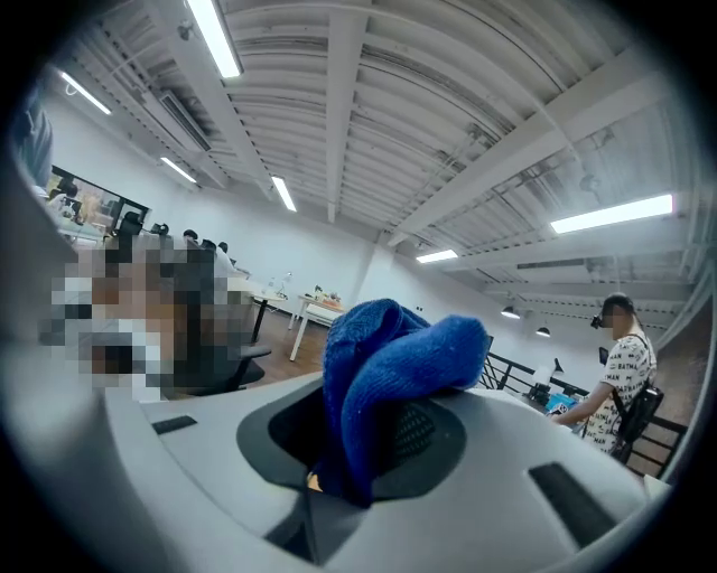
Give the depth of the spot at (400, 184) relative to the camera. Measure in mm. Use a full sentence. The camera sees the spot at (400, 184) at a depth of 2258 mm.
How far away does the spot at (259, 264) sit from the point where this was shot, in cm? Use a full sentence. The camera sees the spot at (259, 264) at a depth of 357.4 cm.
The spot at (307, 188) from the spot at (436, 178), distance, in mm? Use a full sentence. The direct distance between the spot at (307, 188) and the spot at (436, 178) works out to 2594 mm.
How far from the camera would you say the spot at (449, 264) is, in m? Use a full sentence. Along the camera's viewing axis, the spot at (449, 264) is 3.874 m out.
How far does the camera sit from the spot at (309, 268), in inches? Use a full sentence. Looking through the camera, the spot at (309, 268) is about 147.5 in away.
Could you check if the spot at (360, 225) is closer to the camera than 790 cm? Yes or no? yes
